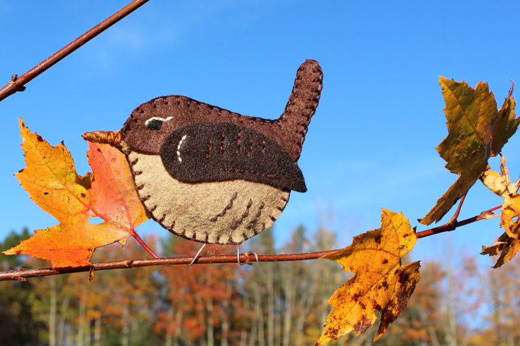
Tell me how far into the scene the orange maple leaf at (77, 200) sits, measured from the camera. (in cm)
26.3 cm
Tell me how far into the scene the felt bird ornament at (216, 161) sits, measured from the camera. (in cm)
27.0 cm
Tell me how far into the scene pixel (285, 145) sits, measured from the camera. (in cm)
28.3 cm
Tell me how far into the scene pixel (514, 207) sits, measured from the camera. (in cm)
24.4 cm
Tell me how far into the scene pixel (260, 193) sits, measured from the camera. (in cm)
27.7 cm
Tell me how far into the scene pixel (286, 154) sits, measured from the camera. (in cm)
28.1 cm
